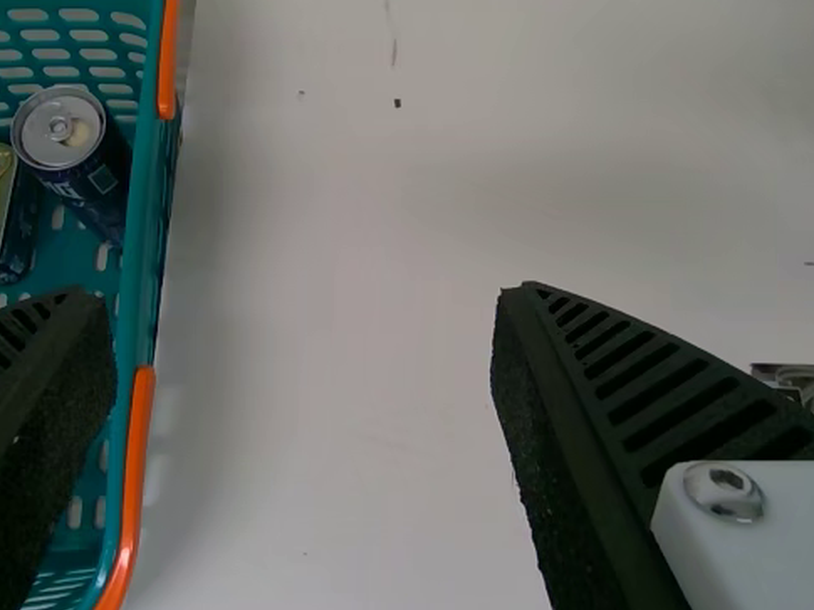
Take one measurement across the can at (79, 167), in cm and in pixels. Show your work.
Real size ≈ 5.1 cm
Opposite edges: (53, 191), (120, 132)
Size in pixels = √((120 - 53)² + (191 - 132)²) = 89 px
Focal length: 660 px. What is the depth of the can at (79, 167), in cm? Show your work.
Distance = focal length × real size / size in pixels = 660 × 5.1 / 89 = 37.8 cm
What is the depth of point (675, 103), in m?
0.39
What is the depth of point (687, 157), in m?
0.38
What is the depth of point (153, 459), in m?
0.33
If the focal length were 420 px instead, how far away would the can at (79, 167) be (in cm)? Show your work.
Distance = focal length × real size / size in pixels = 420 × 5.1 / 89 = 24.1 cm
